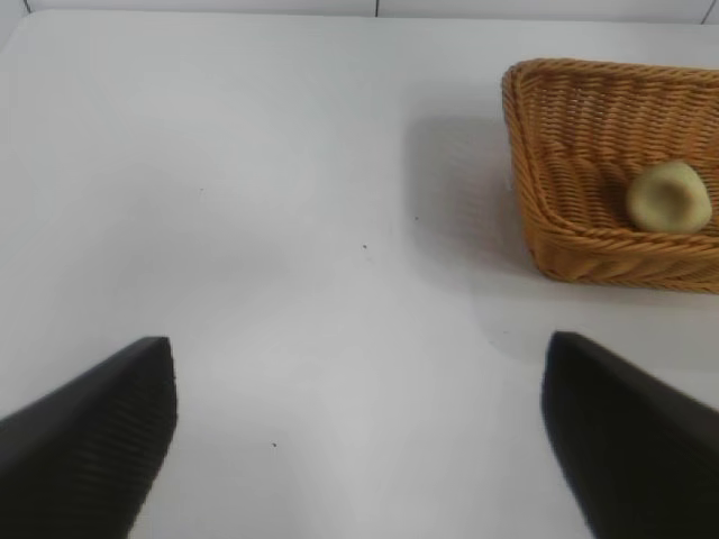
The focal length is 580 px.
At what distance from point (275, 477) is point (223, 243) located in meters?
0.19

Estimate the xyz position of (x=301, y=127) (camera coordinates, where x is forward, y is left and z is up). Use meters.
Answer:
(0.539, 0.060, 0.118)

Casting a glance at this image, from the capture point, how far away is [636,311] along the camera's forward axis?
0.43 m

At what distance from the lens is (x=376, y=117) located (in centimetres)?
55.4

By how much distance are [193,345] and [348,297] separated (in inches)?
4.47

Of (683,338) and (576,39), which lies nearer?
(683,338)

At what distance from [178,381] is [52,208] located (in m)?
0.19

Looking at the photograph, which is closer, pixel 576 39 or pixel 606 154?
pixel 606 154

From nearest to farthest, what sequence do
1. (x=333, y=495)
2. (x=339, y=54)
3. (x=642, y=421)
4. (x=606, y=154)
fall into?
(x=642, y=421), (x=333, y=495), (x=606, y=154), (x=339, y=54)

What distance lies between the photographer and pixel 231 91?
56.6 centimetres

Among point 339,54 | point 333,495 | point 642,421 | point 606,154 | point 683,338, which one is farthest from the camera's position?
point 339,54

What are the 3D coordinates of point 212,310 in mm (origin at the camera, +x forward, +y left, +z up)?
(415, 109, -40)

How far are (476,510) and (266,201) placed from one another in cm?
28.0

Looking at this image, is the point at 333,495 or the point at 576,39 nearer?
the point at 333,495

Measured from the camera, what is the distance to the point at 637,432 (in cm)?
8.9

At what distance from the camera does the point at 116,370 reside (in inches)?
3.97

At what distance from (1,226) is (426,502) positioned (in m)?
0.37

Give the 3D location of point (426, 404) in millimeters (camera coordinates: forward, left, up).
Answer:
(381, -39, -99)

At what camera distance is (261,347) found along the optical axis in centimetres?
40.0

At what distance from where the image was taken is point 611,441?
0.10 m

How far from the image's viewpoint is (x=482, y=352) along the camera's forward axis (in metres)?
0.41

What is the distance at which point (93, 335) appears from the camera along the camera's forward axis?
398 mm

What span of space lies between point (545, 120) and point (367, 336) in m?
0.25
